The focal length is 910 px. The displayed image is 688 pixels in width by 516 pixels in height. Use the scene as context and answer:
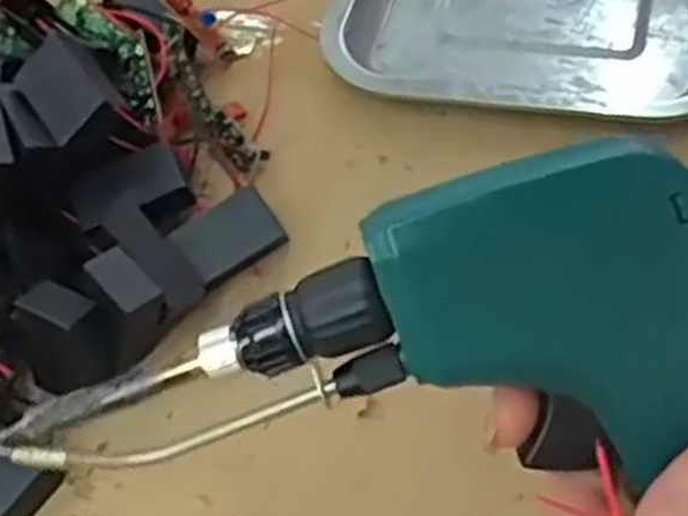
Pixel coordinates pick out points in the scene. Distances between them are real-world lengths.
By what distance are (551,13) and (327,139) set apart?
13.6cm

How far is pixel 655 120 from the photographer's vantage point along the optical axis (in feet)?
1.309

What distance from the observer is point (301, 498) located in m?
0.365

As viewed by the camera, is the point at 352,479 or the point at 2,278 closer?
the point at 352,479

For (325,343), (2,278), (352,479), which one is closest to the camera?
(325,343)

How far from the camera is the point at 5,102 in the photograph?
1.372 ft

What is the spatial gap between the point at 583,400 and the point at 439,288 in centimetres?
5.1

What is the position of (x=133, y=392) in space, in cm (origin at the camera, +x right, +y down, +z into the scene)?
(-4.9, 3.2, 23.3)

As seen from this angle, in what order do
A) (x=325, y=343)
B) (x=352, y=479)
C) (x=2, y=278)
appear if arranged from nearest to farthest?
(x=325, y=343), (x=352, y=479), (x=2, y=278)

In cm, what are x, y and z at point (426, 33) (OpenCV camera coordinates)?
(4.5, -12.0, 48.0)

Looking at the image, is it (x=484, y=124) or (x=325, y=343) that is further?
(x=484, y=124)

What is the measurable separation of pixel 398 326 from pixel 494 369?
28mm

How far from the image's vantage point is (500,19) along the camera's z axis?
18.46 inches

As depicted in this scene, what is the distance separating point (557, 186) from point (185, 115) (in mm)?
287

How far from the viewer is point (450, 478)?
1.144ft

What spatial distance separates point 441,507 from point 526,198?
6.69 inches

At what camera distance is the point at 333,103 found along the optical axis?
467 millimetres

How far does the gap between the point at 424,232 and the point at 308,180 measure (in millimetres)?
234

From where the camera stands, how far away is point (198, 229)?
418 millimetres

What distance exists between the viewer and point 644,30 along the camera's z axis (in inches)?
17.67

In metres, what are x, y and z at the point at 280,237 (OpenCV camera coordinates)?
(-0.027, -0.010, 0.416)

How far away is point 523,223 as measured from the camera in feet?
0.714
